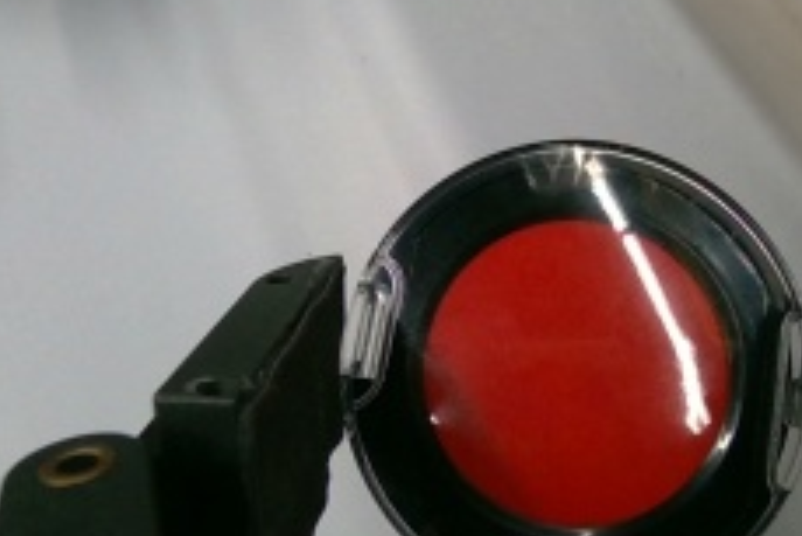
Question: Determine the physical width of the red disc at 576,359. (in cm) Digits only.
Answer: 3.7

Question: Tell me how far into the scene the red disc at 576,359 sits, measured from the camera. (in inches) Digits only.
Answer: 3.7

